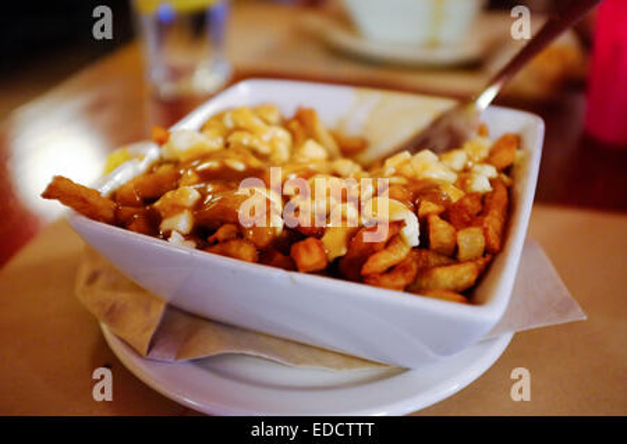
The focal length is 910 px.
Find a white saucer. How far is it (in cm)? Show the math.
Location: (307, 383)
Endpoints: (123, 363), (477, 377)
Span in the image = √((477 - 123)² + (377 - 363)²) = 354 px
Actual span ≈ 13.8 cm
Distance = focal length × actual span / span in the image = 910 × 13.8 / 354 = 35.5 cm
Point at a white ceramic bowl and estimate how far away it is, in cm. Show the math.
Location: (329, 297)
Endpoints: (99, 251), (525, 230)
Span in the image = √((525 - 99)² + (251 - 230)²) = 427 px
Actual span ≈ 16.5 cm
Distance = focal length × actual span / span in the image = 910 × 16.5 / 427 = 35.2 cm
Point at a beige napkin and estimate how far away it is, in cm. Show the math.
Location: (219, 337)
Endpoints: (102, 320), (578, 308)
Span in the image = √((578 - 102)² + (320 - 308)²) = 476 px
Actual span ≈ 20.3 cm
Distance = focal length × actual span / span in the image = 910 × 20.3 / 476 = 38.8 cm
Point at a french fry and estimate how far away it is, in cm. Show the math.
Location: (81, 199)
Endpoints: (49, 184), (114, 215)
Span in the image = √((114 - 49)² + (215 - 184)²) = 72 px
Actual span ≈ 3.0 cm
Distance = focal length × actual span / span in the image = 910 × 3.0 / 72 = 37.9 cm
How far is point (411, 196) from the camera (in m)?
0.399
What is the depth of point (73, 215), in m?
0.368
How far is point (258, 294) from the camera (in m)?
0.346
